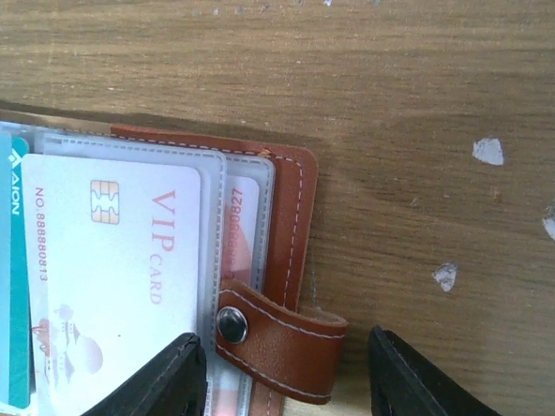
### Turning the picture a quarter turn counterclockwise, is the teal credit card at (6, 281) then above or below the wallet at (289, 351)? Return JSON.
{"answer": "below"}

### If the gripper's lateral error is its position minus the teal credit card at (6, 281)'s, with leftward positive in the camera view, is that error negative or positive? Return JSON.
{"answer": "negative"}

### Does a band rising from the image's bottom edge touch the teal credit card at (6, 281) before it touches the wallet? Return JSON.
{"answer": "no"}

### Which of the teal credit card at (6, 281) or the wallet has the larger y coordinate if y increases upward in the image? Return JSON.
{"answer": "the teal credit card"}

